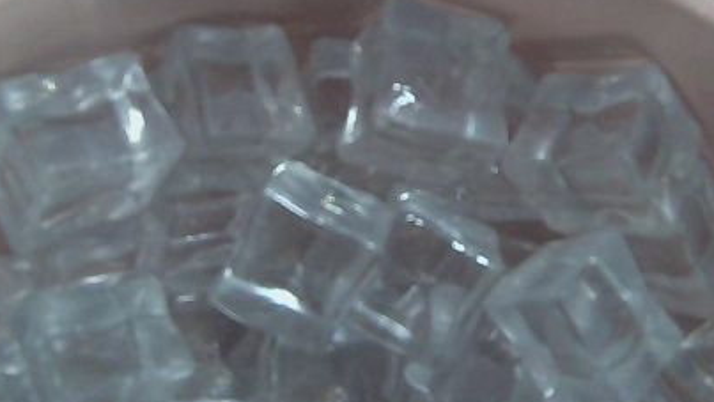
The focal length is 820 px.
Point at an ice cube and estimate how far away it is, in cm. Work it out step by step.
Position in the image: (312, 236)
Edges: (268, 332), (338, 180)
Apparent span = √((338 − 268)² + (332 − 180)²) = 167 px
True span ≈ 2.9 cm
Depth = focal length × true span / apparent span = 820 × 2.9 / 167 = 14.2 cm
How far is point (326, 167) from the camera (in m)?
0.14
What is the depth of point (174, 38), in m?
0.12
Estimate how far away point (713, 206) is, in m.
0.14
